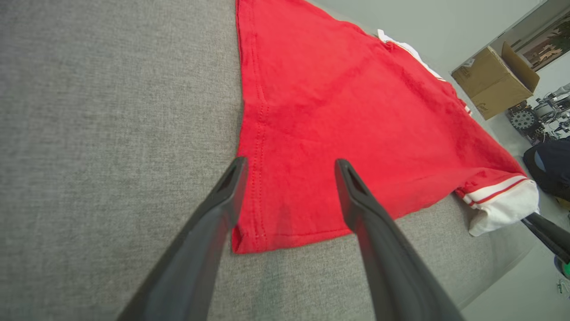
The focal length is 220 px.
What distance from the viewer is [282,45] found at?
0.684ft

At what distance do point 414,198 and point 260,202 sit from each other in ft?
0.48

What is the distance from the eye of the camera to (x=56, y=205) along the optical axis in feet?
0.29

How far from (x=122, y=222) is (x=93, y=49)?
0.10m

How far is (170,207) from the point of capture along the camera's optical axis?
0.11 m

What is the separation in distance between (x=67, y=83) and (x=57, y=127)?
0.03 m

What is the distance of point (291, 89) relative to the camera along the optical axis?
0.18 meters

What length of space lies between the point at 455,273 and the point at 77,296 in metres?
0.28

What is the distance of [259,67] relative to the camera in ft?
0.58

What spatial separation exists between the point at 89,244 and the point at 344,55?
0.898 ft

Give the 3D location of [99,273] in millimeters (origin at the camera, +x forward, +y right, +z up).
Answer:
(86, -78, -50)

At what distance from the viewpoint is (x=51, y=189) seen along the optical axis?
8.8cm

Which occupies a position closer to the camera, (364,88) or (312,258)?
(312,258)

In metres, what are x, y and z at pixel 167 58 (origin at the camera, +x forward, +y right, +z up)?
(0.143, -0.079, 0.064)

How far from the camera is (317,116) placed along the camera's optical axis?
7.33 inches

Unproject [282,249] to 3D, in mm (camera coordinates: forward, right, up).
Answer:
(128, -1, -56)

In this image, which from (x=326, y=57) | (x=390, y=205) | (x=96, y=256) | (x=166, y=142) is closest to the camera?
(x=96, y=256)

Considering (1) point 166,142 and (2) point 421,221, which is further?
(2) point 421,221

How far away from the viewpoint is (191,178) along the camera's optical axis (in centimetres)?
11.9

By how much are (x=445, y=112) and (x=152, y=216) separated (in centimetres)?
35.8

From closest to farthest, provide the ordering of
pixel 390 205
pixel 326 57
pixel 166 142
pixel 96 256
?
pixel 96 256 → pixel 166 142 → pixel 390 205 → pixel 326 57

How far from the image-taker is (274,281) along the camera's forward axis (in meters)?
0.12

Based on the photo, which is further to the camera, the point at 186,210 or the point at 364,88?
the point at 364,88
